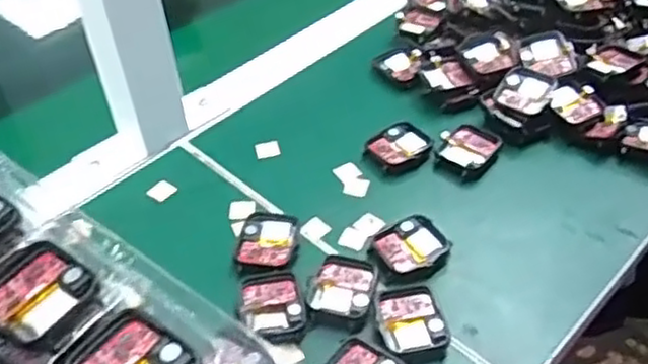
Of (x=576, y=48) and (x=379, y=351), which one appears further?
(x=576, y=48)

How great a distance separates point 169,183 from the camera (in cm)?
50.3

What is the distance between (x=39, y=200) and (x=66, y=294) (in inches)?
8.85

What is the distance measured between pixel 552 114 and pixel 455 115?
6.9 cm

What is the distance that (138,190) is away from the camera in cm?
49.9

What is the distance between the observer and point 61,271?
0.29 meters

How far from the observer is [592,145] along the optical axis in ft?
1.65

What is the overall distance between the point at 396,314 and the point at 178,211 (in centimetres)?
16.8

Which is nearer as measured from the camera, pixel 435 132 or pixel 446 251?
pixel 446 251

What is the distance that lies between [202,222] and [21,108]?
0.54m

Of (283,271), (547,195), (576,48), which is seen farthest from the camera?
(576,48)

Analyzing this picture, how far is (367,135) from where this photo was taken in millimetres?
523

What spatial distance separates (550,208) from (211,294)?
22.8cm

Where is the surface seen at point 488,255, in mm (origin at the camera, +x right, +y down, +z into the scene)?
(104, 46, 451)

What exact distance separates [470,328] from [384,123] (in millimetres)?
180

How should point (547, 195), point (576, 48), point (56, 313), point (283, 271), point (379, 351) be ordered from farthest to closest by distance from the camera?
point (576, 48) → point (547, 195) → point (283, 271) → point (379, 351) → point (56, 313)

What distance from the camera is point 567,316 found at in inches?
16.09

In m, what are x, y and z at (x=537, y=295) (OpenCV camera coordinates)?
(0.127, 0.067, 0.422)

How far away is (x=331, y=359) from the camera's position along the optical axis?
1.285 feet

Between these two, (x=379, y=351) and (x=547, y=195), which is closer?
(x=379, y=351)

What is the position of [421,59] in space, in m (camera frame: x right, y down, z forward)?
(0.081, -0.101, 0.577)

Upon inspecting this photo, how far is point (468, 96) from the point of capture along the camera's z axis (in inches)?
21.17

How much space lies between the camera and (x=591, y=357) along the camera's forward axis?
1.22 m
